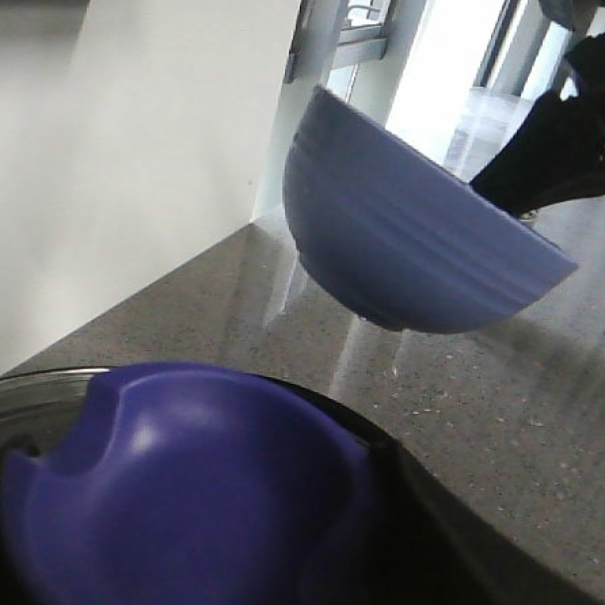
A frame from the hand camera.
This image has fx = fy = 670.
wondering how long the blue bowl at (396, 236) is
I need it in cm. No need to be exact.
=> 12 centimeters
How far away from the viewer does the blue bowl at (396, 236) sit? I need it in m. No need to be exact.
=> 0.27 meters
